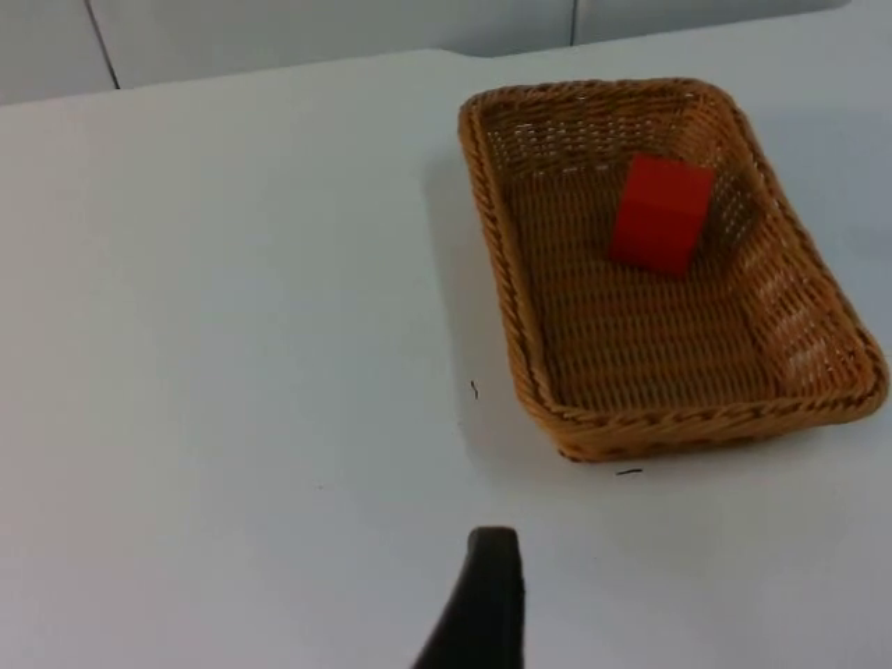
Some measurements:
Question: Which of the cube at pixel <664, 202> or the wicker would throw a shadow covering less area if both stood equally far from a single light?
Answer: The cube.

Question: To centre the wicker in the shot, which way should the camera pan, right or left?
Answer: Right.

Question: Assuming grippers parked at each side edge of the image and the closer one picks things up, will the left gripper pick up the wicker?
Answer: No.

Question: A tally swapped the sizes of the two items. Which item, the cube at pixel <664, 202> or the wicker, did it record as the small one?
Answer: The wicker.

